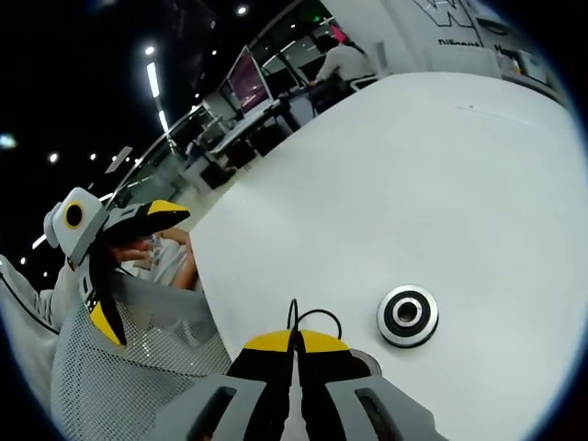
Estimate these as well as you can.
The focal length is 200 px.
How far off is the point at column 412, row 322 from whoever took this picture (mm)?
95 mm.
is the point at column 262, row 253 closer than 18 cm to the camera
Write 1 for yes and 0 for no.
0
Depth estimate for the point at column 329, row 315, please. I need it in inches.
5.9 in.
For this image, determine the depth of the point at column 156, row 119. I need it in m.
2.999 m.
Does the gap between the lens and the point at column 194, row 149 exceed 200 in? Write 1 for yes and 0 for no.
0
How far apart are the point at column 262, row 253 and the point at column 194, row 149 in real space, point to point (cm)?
352.2 cm.
